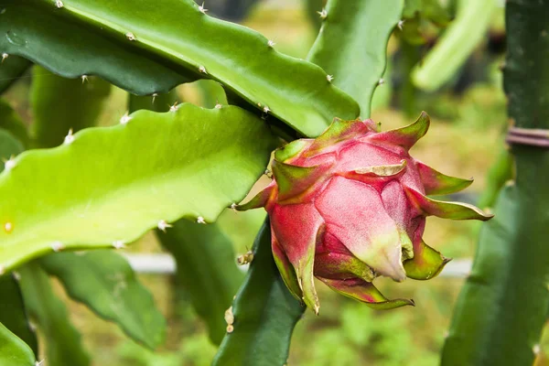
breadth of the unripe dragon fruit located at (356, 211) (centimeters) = 11.0
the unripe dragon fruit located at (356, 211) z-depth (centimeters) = 49.1
